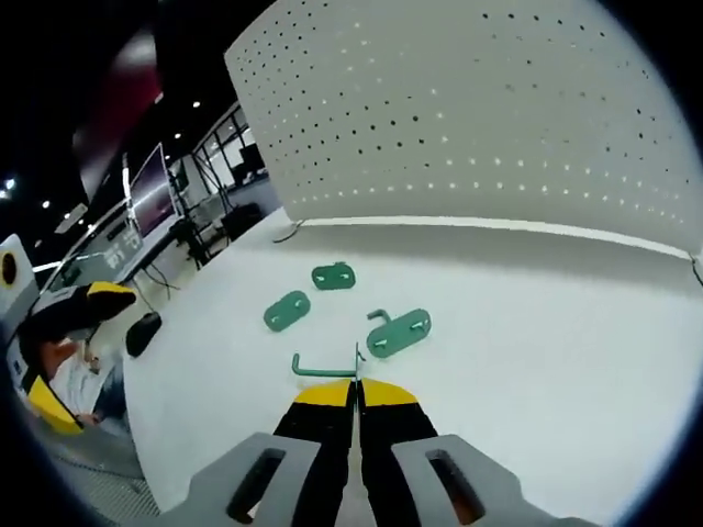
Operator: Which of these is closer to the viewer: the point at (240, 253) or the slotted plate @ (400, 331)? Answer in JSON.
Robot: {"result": "slotted plate @ (400, 331)"}
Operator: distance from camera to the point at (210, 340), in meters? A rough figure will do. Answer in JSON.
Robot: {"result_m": 0.22}
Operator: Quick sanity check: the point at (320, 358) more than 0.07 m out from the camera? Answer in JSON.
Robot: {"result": true}
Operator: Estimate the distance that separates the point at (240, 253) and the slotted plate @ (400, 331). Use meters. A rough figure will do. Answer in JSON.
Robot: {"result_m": 0.37}
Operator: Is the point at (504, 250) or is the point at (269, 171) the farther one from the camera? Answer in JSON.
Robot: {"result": "point at (269, 171)"}
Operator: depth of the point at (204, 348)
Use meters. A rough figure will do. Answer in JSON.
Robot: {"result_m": 0.21}
